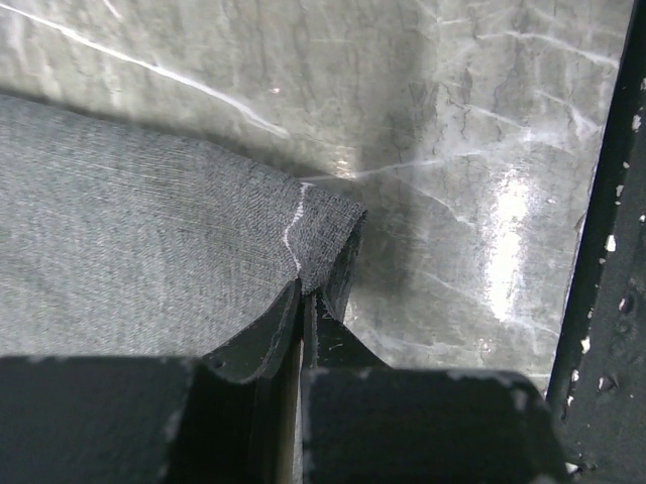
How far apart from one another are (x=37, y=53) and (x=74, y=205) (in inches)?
2.46

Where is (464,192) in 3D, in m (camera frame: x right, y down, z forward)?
(0.049, -0.018, 0.136)

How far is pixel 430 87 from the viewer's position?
0.422ft

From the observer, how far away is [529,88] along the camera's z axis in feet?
0.40

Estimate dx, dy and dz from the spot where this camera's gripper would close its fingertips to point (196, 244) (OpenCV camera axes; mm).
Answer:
(-45, -18, 10)

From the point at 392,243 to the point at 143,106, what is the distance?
111 millimetres

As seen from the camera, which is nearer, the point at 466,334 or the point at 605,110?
the point at 605,110

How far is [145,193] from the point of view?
6.20 inches

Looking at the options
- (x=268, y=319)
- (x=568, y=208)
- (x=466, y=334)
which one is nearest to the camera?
(x=268, y=319)

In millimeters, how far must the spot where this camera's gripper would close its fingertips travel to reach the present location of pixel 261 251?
23

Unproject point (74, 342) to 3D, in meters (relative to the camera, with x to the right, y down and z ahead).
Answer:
(-0.126, 0.050, 0.199)

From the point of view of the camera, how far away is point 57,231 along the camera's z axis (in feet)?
0.58

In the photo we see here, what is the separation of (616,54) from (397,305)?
10.6cm

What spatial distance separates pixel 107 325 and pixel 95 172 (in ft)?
0.24

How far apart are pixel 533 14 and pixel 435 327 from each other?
0.11 meters

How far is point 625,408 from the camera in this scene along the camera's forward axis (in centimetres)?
14.4

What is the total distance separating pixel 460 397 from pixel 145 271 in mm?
165

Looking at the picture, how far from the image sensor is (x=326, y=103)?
0.453 feet

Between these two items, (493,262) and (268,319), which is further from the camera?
(493,262)

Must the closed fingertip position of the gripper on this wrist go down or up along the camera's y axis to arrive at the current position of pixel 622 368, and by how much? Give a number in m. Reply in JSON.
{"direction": "down", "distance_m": 0.027}

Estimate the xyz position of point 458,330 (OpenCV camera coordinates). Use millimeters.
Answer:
(53, 33, 152)

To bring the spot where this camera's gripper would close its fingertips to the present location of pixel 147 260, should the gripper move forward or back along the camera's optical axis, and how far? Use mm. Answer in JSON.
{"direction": "forward", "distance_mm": 20}

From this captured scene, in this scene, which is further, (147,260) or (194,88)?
(147,260)

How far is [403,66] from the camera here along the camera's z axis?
5.06 inches

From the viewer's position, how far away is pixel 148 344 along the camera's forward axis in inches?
7.33

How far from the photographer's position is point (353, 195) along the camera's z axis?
0.15 m

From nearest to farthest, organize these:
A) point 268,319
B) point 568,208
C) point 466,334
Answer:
point 268,319 → point 568,208 → point 466,334
